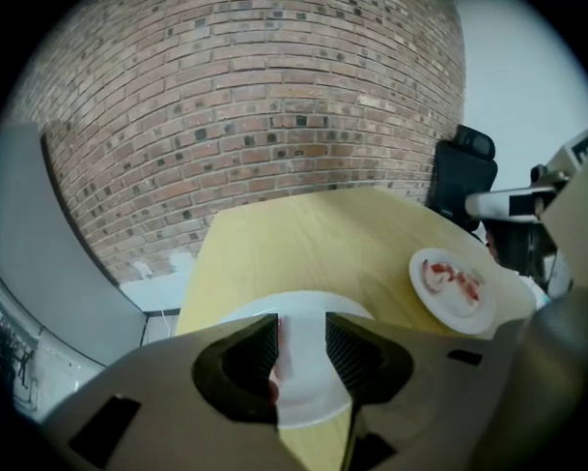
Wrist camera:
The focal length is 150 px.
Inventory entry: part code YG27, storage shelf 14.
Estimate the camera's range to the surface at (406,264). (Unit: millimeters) 187
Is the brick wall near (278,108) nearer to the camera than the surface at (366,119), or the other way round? brick wall near (278,108)
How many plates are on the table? Two plates
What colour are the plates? White
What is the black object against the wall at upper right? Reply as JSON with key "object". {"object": "office chair"}
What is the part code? The part code is YG27.
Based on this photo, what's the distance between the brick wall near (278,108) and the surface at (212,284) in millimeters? 596
